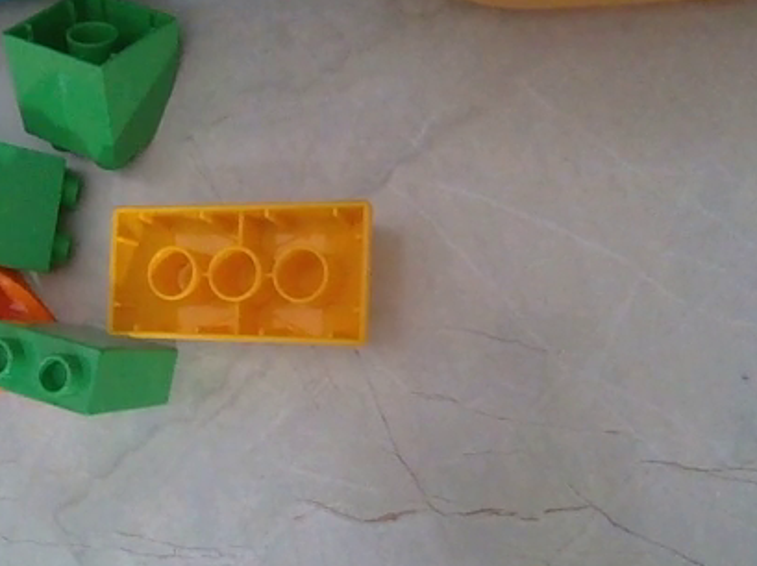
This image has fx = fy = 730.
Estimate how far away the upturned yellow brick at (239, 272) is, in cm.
17.0
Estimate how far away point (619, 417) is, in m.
0.161
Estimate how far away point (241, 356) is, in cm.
19.0
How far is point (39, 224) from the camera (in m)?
0.193
